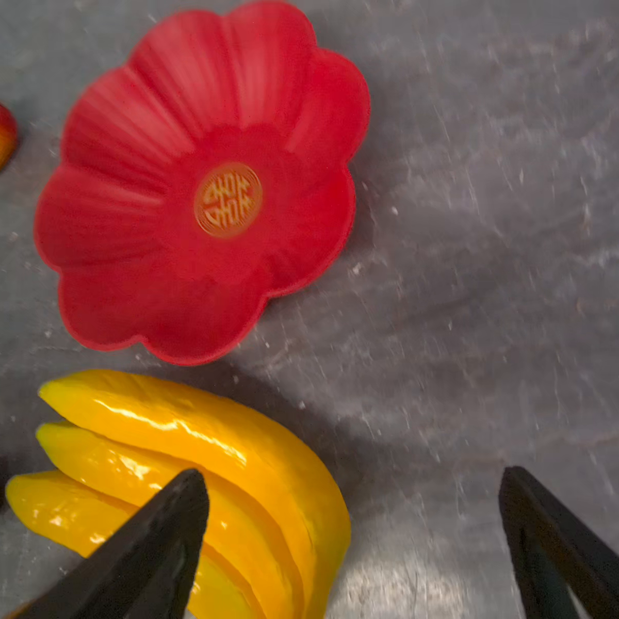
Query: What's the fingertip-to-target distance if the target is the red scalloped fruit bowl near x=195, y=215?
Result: It measures 0.259 m.
